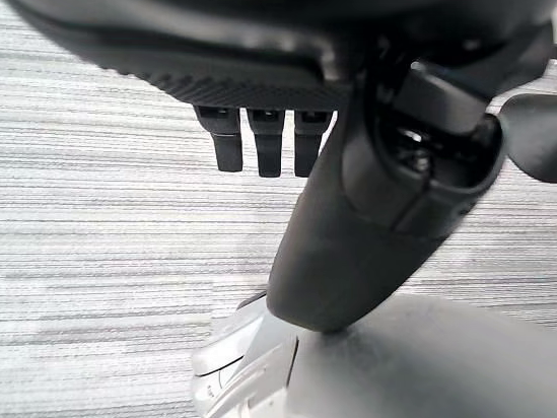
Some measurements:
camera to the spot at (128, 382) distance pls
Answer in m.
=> 0.546 m.
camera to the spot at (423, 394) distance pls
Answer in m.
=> 0.067 m.
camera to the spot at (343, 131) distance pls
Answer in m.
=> 0.060 m.
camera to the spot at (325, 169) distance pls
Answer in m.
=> 0.067 m.
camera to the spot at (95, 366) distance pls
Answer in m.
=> 0.546 m.
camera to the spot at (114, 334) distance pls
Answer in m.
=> 0.561 m.
